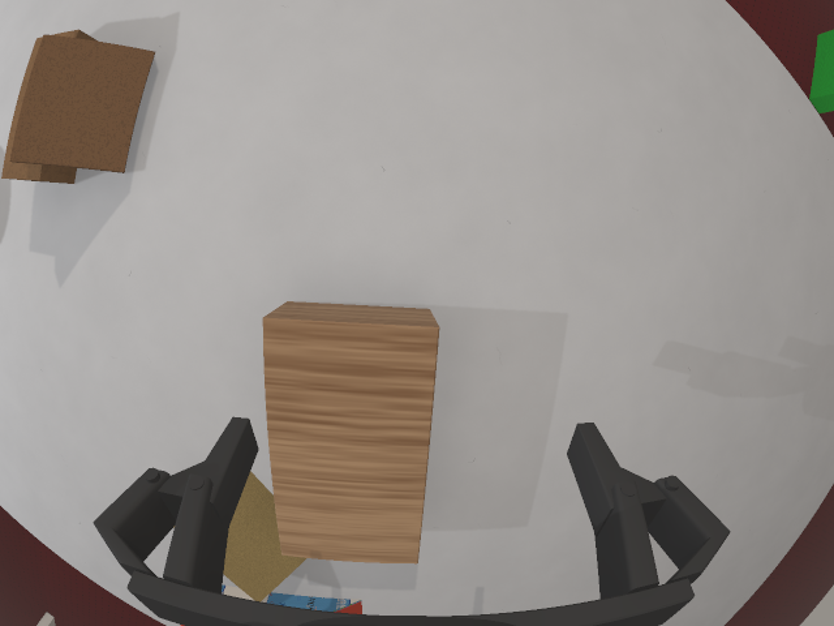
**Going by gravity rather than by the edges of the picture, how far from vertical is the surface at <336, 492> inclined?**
90 deg

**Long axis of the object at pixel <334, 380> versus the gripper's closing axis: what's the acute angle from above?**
87 deg

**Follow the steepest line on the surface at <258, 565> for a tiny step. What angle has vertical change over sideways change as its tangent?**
34 deg

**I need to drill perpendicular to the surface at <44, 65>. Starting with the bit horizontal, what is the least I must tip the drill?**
52 deg

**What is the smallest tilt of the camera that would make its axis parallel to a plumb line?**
11 deg

